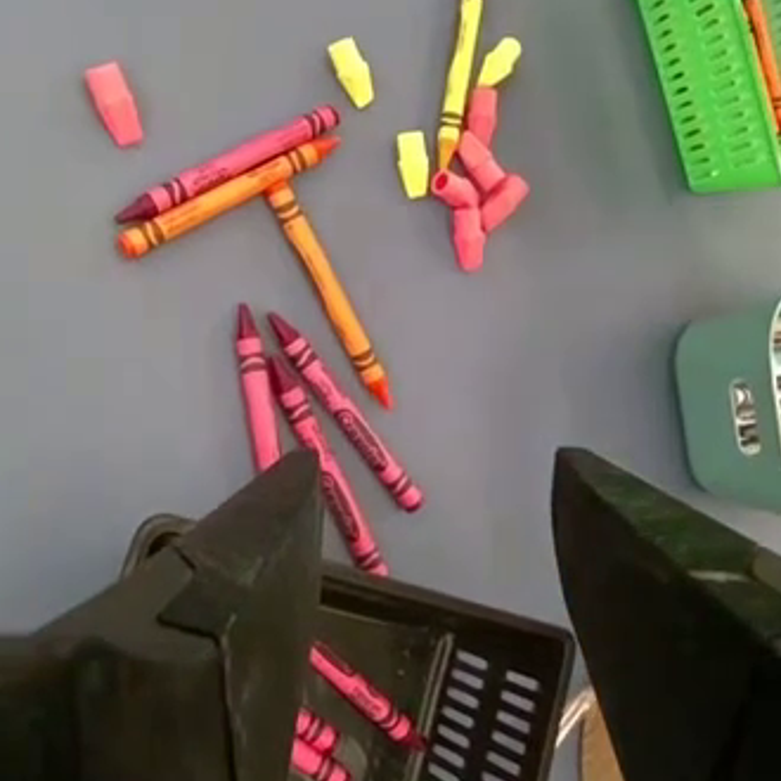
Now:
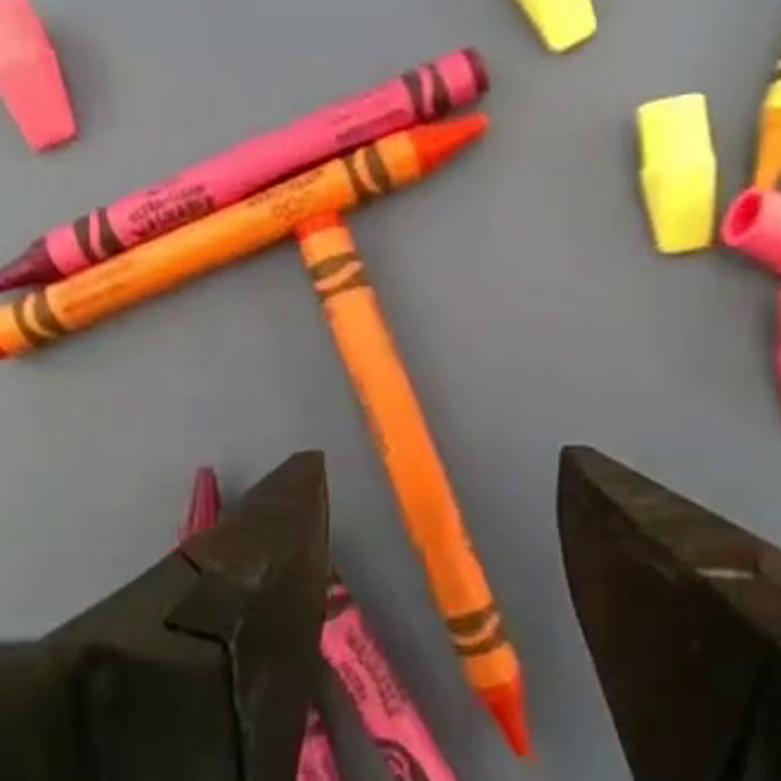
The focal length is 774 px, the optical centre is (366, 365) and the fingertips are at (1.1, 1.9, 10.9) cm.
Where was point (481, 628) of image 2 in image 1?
[367, 358]
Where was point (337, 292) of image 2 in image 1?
[292, 218]
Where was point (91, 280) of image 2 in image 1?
[178, 214]
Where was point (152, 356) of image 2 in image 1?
[203, 253]
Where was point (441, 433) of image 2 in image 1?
[341, 280]
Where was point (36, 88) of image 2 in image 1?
[124, 116]
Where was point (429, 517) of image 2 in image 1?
[341, 315]
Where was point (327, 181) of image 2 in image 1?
[282, 165]
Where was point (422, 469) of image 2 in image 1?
[339, 294]
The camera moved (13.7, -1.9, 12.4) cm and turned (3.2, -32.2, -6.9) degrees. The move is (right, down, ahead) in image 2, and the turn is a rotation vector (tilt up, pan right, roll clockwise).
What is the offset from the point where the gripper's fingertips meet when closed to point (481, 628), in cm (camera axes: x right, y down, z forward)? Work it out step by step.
In image 1: (367, 358)
Lens distortion: small
Corrected for the turn = (367, 358) rotated by (-3.2, 32.2, 6.9) degrees = (852, 435)
Disparity in x = 852 - 481 = 371 px
Pixels from centre = 852 - 366 = 486 px
Depth = (focal length · move right - pixels from centre · move ahead) / disparity = (774 · 13.7 - 486 · 12.4) / 371 = (10603.8 - 6026.4) / 371 = 4577.4 / 371 = 12.3 cm
Right of the camera = (x - centre x) · depth / focal length = (481 - 366) · 12.3 / 774 = 1.8 cm
Down from the camera = (y - centre y) · depth / focal length = (628 - 365) · 12.3 / 774 = 4.2 cm
From the fingertips = (right, down, depth) - fingertips = (1.8, 4.2, 12.3) - (1.1, 1.9, 10.9) = (0.7, 2.3, 1.4) cm
Is that point where the fingertips would close? no
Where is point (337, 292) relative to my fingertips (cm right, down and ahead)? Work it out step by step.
In image 1: (292, 218)
Lens distortion: small
Corrected for the turn = (292, 218) rotated by (-3.2, 32.2, 6.9) degrees = (772, 269)
Disparity in x = 772 - 337 = 435 px
Pixels from centre = 772 - 366 = 406 px
Depth = (focal length · move right - pixels from centre · move ahead) / disparity = (774 · 13.7 - 406 · 12.4) / 435 = (10603.8 - 5034.4) / 435 = 5569.4 / 435 = 12.8 cm
Right of the camera = (x - centre x) · depth / focal length = (337 - 366) · 12.8 / 774 = -0.5 cm
Down from the camera = (y - centre y) · depth / focal length = (292 - 365) · 12.8 / 774 = -1.2 cm
From the fingertips = (right, down, depth) - fingertips = (-0.5, -1.2, 12.8) - (1.1, 1.9, 10.9) = (-1.6, -3.1, 1.9) cm
Is that point where the fingertips would close? no
